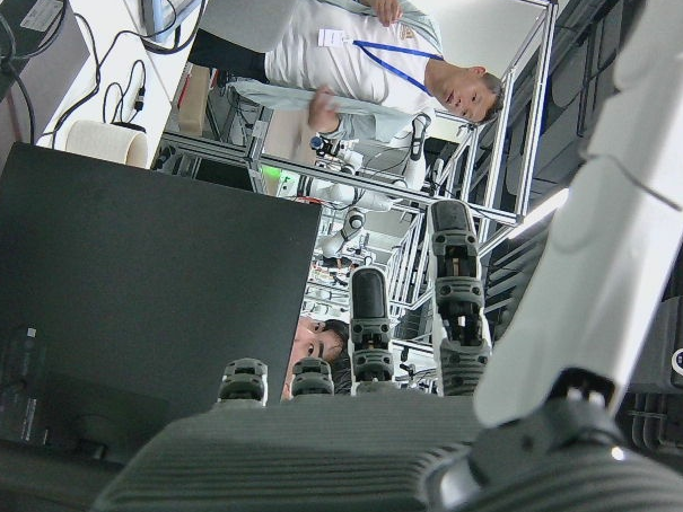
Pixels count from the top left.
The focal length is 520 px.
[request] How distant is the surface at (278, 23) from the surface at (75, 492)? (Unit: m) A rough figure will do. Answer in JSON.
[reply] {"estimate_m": 1.44}
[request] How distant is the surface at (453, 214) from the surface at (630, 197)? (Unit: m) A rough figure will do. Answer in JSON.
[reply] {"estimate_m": 0.14}
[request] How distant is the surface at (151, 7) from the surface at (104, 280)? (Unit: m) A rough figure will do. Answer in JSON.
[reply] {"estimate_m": 0.62}
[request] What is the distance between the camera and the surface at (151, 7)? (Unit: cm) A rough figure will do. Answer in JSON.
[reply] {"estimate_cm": 90}
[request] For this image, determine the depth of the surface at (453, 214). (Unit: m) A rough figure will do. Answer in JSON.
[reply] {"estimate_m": 0.22}
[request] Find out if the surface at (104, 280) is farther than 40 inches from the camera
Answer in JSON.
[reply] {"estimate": false}
